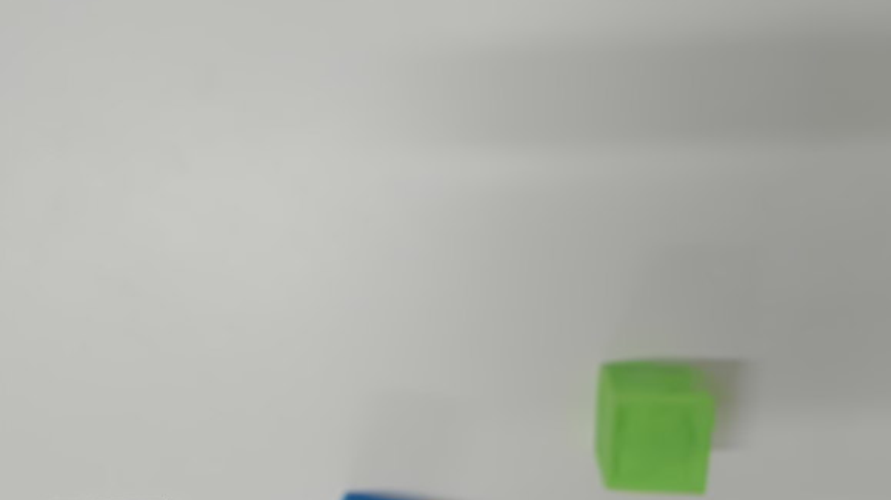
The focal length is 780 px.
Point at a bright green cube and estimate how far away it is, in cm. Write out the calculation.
Position in the image: (654, 406)
Endpoints: (653, 491), (657, 364)
Apparent size = sqrt((657 - 653)^2 + (491 - 364)^2) = 127 px
Real size ≈ 7.2 cm
Distance from the camera = focal length * real size / apparent size = 780 * 7.2 / 127 = 44.2 cm
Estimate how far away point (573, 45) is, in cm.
41.0
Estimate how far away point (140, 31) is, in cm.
41.1
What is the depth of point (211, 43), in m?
0.41
